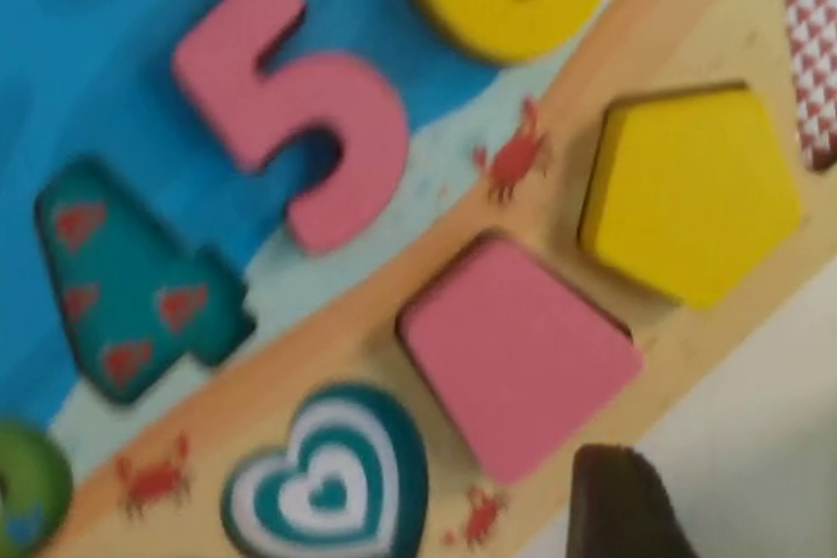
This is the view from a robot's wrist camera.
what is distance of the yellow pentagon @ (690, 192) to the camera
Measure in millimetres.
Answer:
Its depth is about 169 millimetres.
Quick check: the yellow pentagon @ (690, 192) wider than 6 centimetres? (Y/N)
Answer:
N
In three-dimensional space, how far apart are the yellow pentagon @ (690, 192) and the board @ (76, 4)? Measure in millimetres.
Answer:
Approximately 100 millimetres.
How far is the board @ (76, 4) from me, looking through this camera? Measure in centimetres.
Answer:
The depth is 15.9 centimetres.
